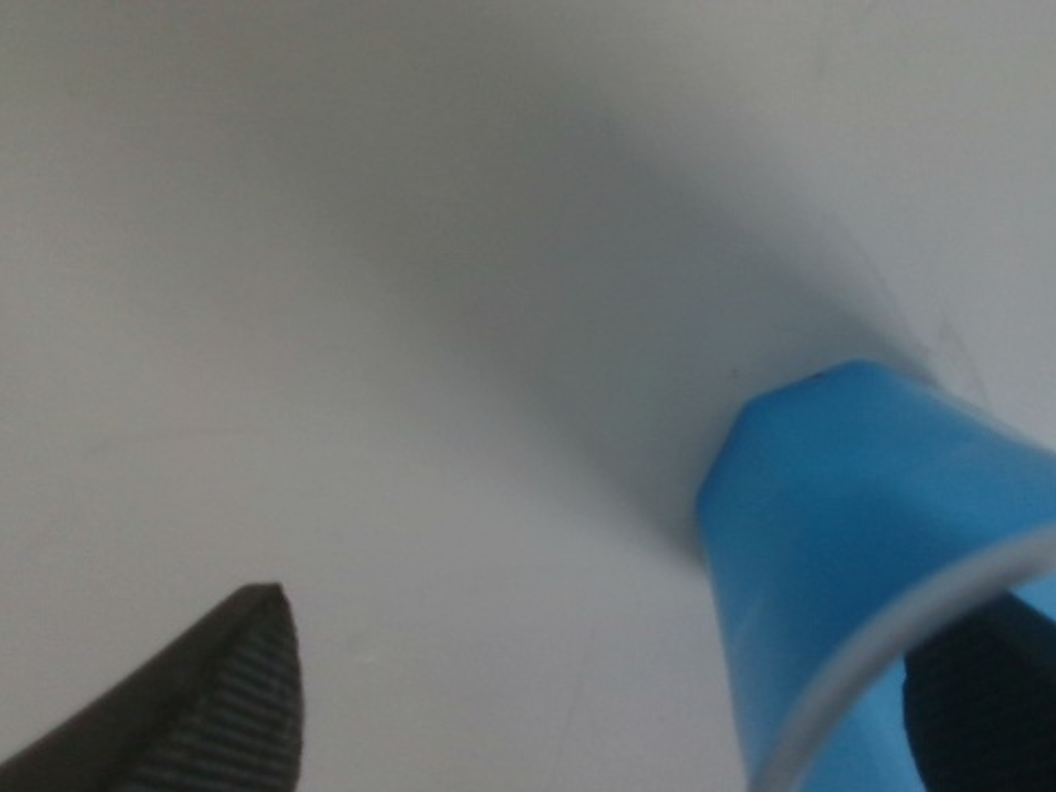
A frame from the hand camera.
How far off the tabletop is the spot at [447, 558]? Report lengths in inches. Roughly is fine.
0
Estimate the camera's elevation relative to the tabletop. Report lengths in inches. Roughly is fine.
6
